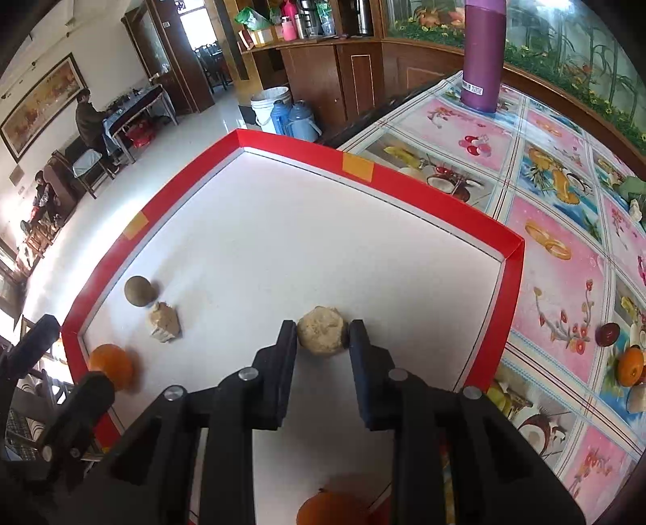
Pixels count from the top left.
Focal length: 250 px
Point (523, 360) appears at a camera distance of 10.5 centimeters.
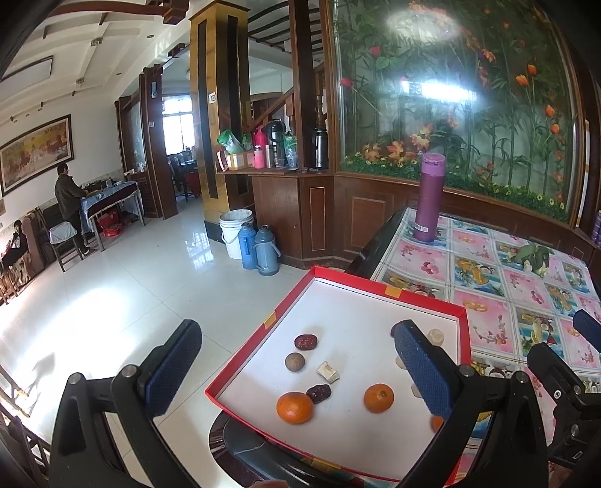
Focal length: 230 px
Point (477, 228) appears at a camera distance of 55.7 centimeters.
